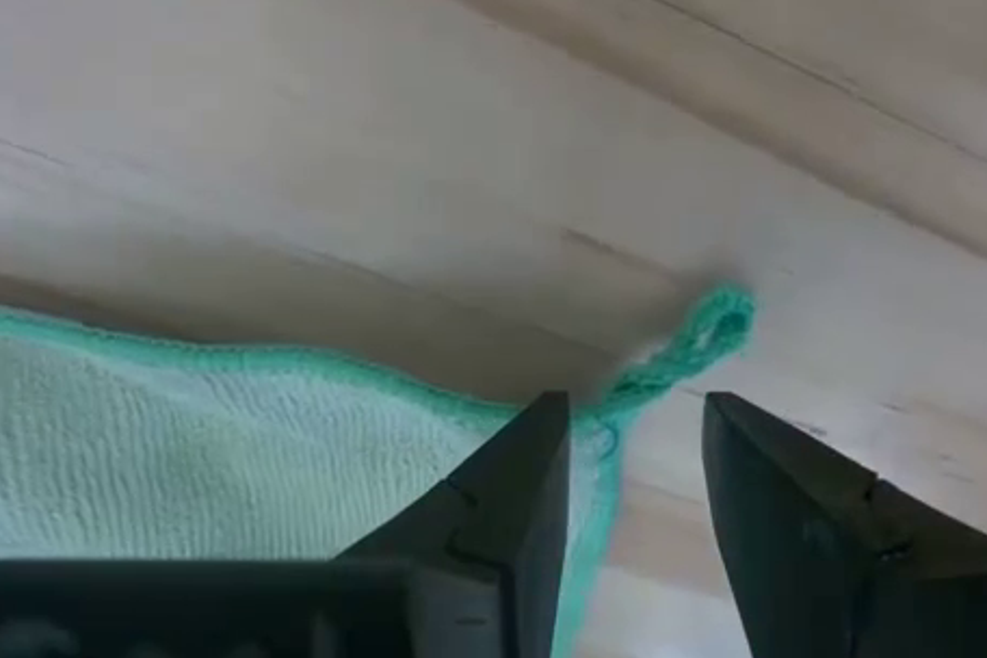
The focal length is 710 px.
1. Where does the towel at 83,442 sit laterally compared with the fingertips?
Left 10.4cm.
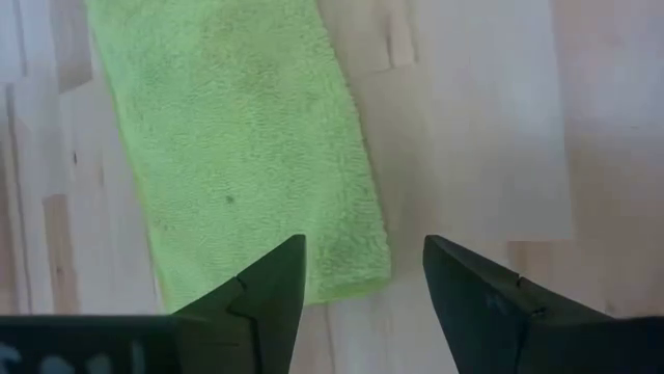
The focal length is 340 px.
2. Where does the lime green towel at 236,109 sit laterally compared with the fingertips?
Left 5.9cm.
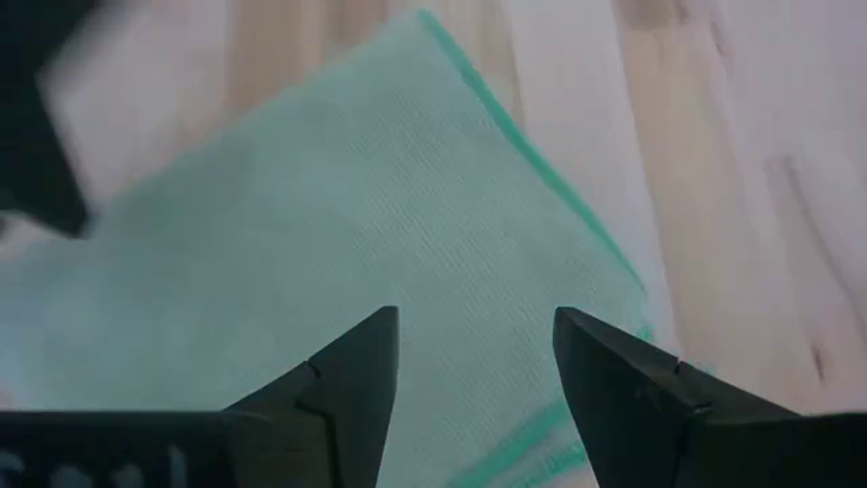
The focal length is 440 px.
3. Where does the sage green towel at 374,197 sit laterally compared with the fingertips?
Left 3.6cm.
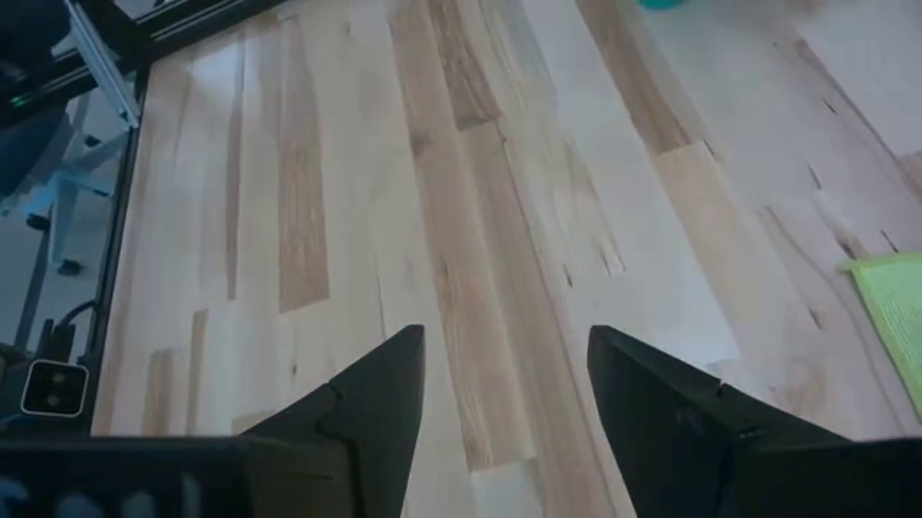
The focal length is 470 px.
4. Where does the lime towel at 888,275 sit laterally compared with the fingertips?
Right 23.0cm.
